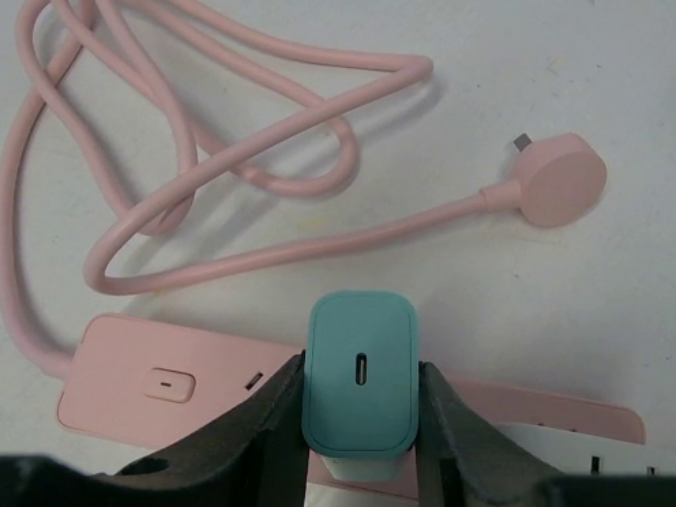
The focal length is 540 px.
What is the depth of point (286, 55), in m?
0.260
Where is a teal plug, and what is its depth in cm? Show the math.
Position in the image: (364, 340)
Endpoints: (305, 376), (417, 376)
Size in pixels = 417 - 305 = 112 px
Physical size ≈ 2.6 cm
Depth = focal length · physical size / size in pixels = 540 · 2.6 / 112 = 12.5 cm
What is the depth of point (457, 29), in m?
0.268
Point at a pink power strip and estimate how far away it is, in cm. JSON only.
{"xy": [179, 376], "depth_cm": 18.6}
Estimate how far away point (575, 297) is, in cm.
22.2
